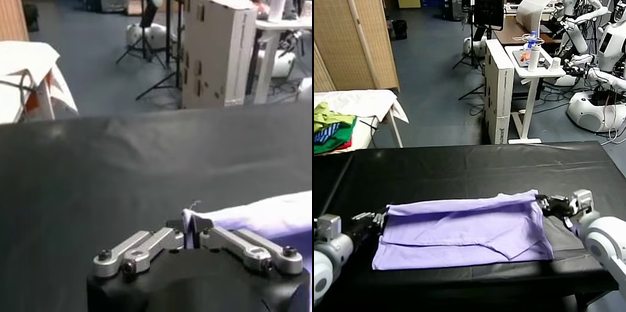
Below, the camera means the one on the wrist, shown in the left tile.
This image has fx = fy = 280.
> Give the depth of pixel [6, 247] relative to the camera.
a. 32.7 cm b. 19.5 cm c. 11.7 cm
a.
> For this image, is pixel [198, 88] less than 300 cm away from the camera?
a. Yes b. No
a.
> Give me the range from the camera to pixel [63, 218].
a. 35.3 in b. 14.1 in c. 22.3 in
b.
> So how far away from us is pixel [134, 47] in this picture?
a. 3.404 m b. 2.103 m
a.
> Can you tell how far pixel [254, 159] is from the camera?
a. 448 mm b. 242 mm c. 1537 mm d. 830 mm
a.
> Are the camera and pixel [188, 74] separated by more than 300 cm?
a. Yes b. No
b.
